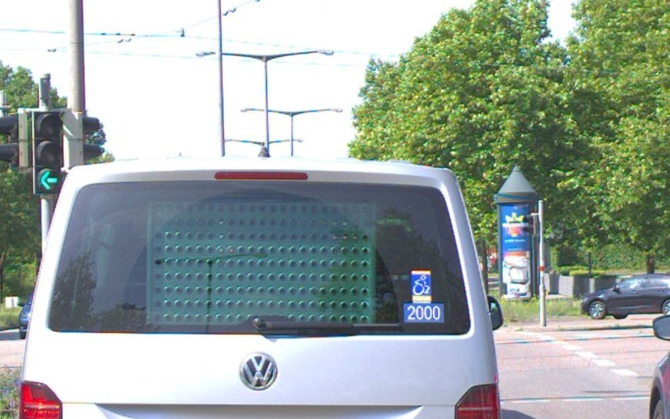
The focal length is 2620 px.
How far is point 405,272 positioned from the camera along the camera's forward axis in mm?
9261

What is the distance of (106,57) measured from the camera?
28.8 metres

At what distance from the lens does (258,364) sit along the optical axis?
952cm

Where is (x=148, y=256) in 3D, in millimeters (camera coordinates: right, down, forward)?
(-658, 163, 9261)

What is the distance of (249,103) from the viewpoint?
64846 mm

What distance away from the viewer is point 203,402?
9.21m

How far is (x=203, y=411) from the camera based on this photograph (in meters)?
9.53

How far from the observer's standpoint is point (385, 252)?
932 cm

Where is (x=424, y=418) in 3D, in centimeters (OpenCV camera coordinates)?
(32, 73, 919)

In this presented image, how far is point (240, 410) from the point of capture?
373 inches

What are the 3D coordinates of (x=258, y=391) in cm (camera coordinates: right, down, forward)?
(-27, 63, 913)

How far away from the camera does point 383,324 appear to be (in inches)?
363
